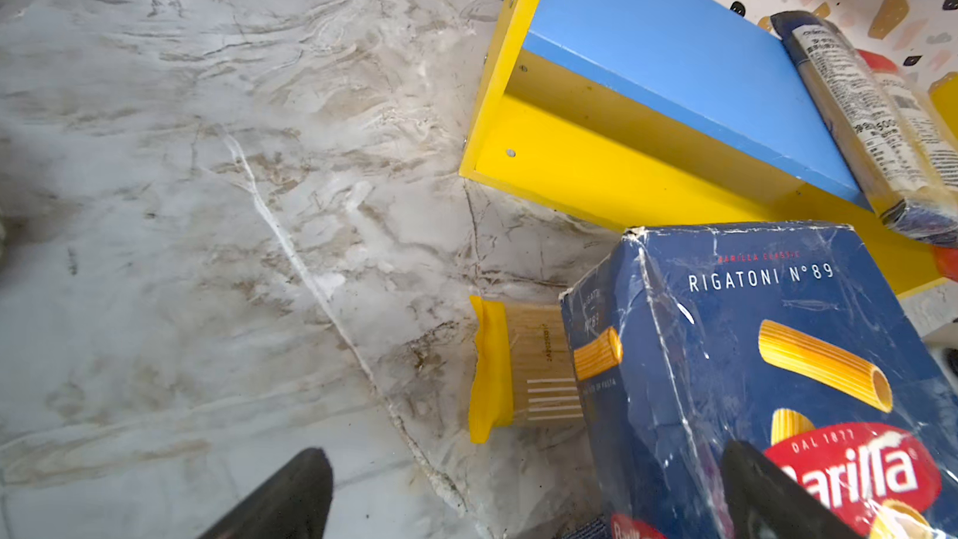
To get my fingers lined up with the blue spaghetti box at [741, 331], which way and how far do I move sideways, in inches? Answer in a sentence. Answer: Lining my fingers up with the blue spaghetti box at [741, 331] takes a sideways move of 3.4 in to the right.
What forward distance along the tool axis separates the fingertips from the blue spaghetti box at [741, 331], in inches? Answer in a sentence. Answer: Only counting the approach direction, the blue spaghetti box at [741, 331] is forward of the fingertip plane by 2.6 in.
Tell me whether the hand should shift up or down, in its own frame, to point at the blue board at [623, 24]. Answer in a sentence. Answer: To aim directly at the blue board at [623, 24], the end effector must shift, in its own frame, up.
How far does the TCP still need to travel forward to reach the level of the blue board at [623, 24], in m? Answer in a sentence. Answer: Ignoring sideways offset, the blue board at [623, 24] is ahead of the fingertips along the tool axis by 0.280 m.
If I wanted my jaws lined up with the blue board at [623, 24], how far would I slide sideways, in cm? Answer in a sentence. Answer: The side offset from the fingertips to the blue board at [623, 24] works out to 7.8 cm to the right.
